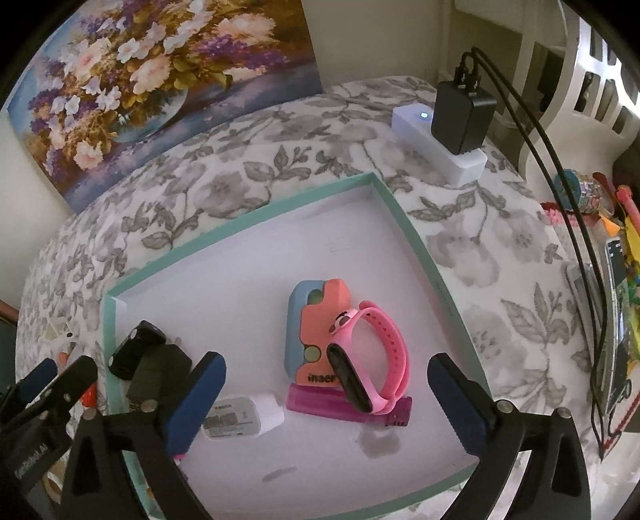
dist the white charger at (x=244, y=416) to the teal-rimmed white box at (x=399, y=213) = 168 millimeters
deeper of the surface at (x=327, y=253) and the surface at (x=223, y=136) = the surface at (x=223, y=136)
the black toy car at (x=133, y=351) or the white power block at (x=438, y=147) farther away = the white power block
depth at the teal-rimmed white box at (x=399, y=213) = 171 millimeters
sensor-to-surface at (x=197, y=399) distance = 76 millimeters
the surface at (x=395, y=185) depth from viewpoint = 213 millimeters
